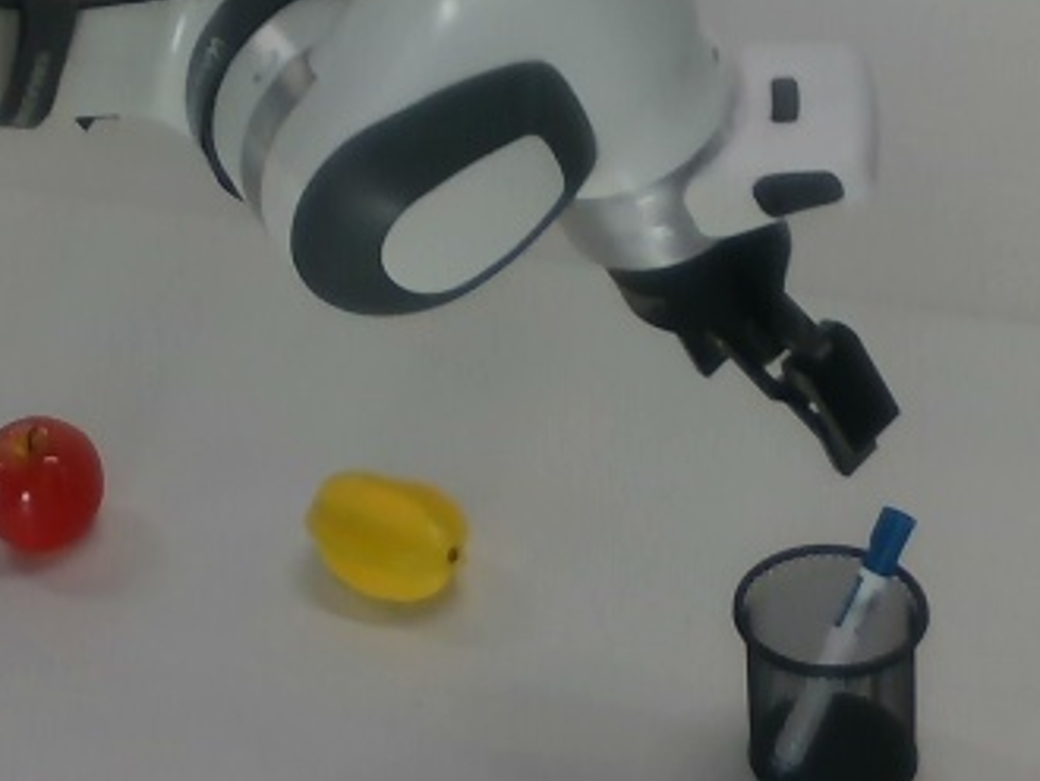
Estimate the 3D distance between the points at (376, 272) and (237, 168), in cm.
7.0
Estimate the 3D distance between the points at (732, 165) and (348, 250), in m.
0.152
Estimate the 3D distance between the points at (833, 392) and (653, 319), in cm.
7.7
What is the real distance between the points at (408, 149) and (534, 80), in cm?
4.9
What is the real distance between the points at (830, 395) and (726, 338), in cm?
5.3
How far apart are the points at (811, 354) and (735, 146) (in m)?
0.107
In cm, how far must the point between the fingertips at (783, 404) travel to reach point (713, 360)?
4.3
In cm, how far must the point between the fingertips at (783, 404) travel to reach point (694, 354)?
4.7
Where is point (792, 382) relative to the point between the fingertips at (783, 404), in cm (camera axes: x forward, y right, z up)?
-7.5, -1.1, 1.2
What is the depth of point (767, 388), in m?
0.804
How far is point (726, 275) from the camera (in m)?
0.750
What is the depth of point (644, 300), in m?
0.769
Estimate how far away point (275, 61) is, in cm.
66.7
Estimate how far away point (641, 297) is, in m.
0.768
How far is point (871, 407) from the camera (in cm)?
79.3
